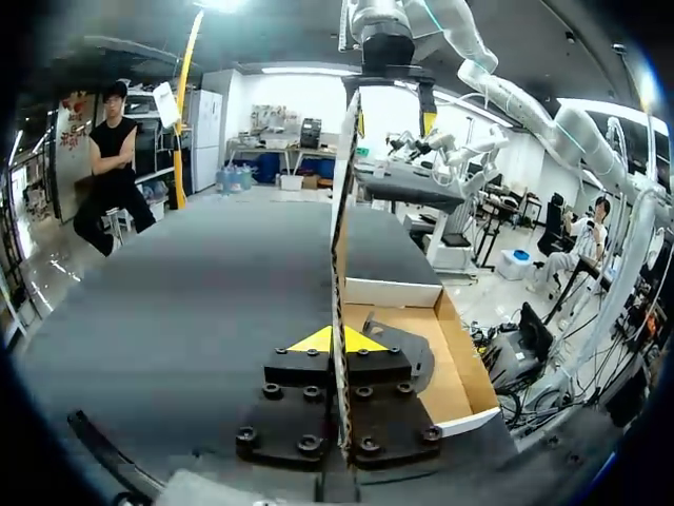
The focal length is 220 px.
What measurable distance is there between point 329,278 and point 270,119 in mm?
5005

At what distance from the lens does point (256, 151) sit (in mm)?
3951

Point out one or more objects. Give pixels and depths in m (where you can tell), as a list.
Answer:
- lid (339, 201)
- tray (458, 364): 0.203 m

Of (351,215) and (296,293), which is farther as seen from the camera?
(351,215)

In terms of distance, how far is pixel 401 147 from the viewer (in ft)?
6.41

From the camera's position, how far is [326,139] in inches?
169.63

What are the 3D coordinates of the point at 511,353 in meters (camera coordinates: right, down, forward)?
(0.773, 0.475, 0.688)

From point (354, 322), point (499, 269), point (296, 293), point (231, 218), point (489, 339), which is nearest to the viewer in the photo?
point (354, 322)

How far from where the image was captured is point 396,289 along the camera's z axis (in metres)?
0.28

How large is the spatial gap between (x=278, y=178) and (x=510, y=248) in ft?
14.29

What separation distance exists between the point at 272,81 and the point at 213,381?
5428mm

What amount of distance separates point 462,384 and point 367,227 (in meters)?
0.44

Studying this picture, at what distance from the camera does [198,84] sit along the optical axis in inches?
124.31

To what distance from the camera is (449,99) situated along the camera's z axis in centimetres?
369.7

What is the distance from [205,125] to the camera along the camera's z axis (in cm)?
308.9

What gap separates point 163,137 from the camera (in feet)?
7.99

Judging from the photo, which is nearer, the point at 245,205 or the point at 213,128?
the point at 245,205

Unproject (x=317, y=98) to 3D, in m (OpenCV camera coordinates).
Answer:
(-0.456, -3.190, 3.975)
